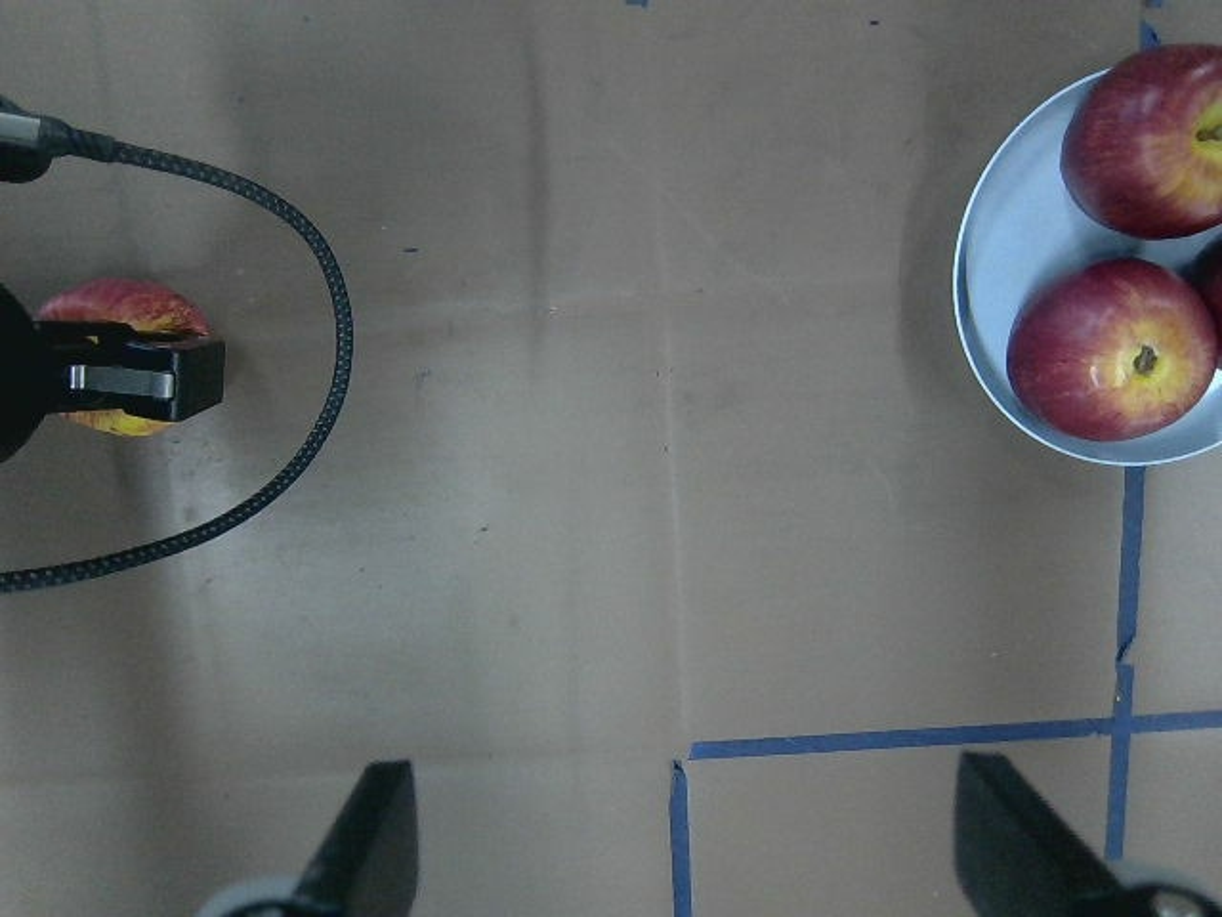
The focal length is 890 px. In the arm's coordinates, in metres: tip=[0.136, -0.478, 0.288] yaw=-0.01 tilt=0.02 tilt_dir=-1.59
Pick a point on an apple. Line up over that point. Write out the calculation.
Apple: at (1114, 344)
Going straight down, the gripper lands at: (643, 506)
Gap right in the picture ≈ 0.193 m
Gap up in the picture ≈ 0.076 m
Picture right, in the arm's axes = (cos(yaw), sin(yaw)) = (cos(-0.01), sin(-0.01)) = (1.000, -0.010)
Picture up, in the arm's axes = (-sin(yaw), cos(yaw)) = (0.010, 1.000)
Move = gap right × picture right + gap up × picture up = 0.193 × (1.000, -0.010) + 0.076 × (0.010, 1.000) = (0.194, 0.074) m
Goal = tip + move = (0.136, -0.478) + (0.194, 0.074) = (0.330, -0.404) m
Length of the move = √(0.194² + 0.074²) = 0.208 m
Lined up before the move (within 0.02 m)? 0.208 ≥ 0.02, so no
